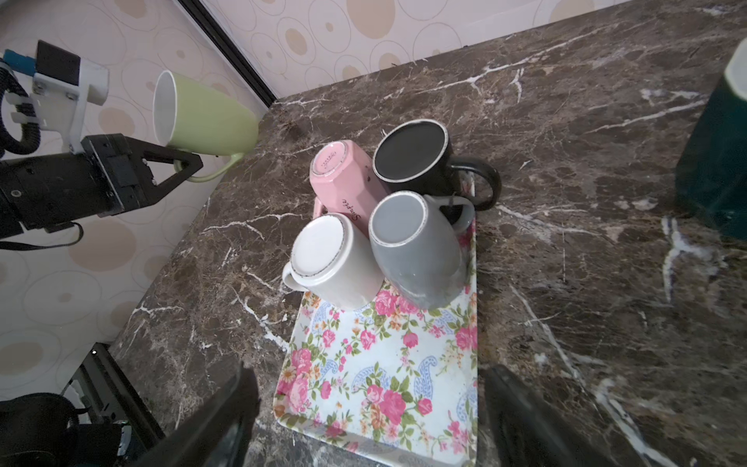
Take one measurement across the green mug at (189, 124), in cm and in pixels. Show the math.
Actual size ≈ 9.0 cm
Opposite edges: (165, 145), (225, 95)
Apparent size = √((225 − 165)² + (145 − 95)²) = 78 px
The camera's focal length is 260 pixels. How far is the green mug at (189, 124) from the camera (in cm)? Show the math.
Distance = focal length × actual size ÷ apparent size = 260 × 9.0 ÷ 78 = 30.0 cm
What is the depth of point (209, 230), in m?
0.587
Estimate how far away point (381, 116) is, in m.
0.490
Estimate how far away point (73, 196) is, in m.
0.232
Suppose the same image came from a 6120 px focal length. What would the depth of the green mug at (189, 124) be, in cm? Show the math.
Distance = focal length × actual size ÷ apparent size = 6120 × 9.0 ÷ 78 = 706.2 cm
